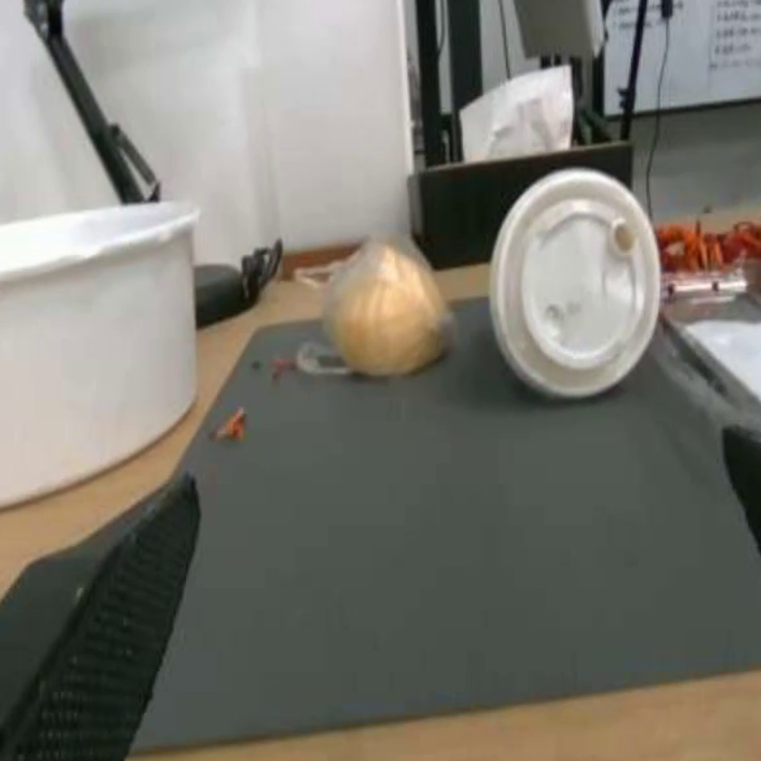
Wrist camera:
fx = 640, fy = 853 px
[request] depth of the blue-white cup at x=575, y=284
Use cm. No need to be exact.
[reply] 32
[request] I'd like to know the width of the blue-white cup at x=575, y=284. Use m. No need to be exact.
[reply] 0.09
